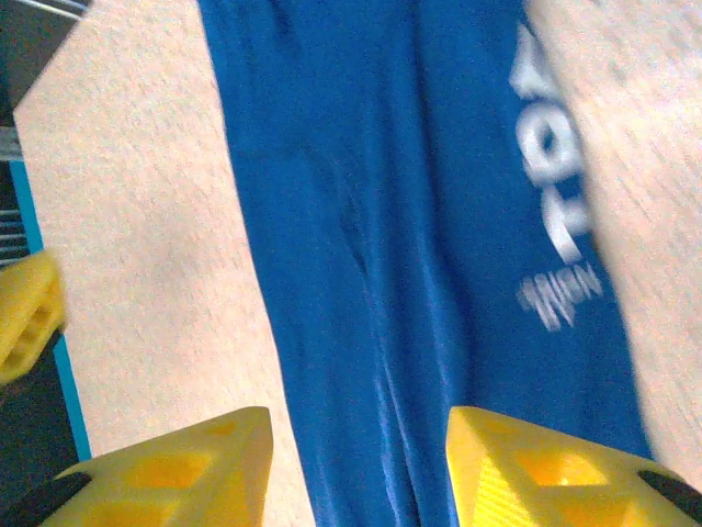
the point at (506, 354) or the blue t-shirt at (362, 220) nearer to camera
The point at (506, 354)
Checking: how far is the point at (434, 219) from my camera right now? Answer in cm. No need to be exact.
22 cm
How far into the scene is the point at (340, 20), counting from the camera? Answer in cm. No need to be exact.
24 cm
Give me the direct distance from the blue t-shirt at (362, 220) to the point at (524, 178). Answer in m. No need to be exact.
0.09 m
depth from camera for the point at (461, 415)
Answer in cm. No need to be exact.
8 cm
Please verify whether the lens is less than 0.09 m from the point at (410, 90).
No
